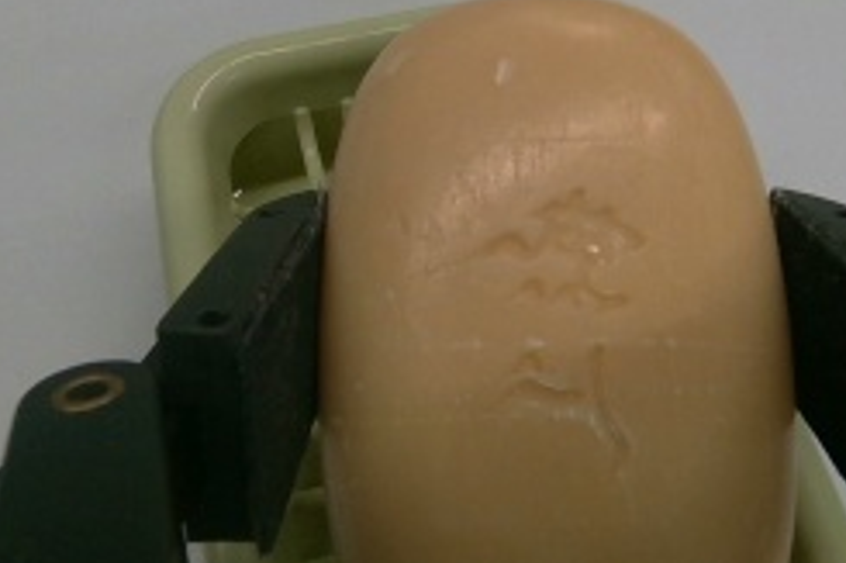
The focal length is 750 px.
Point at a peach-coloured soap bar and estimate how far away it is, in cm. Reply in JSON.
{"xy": [557, 409], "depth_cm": 7.2}
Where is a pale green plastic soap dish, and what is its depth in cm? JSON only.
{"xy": [246, 126], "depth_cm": 13.1}
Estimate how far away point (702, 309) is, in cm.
7.7
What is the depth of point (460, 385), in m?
0.073
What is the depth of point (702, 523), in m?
0.073
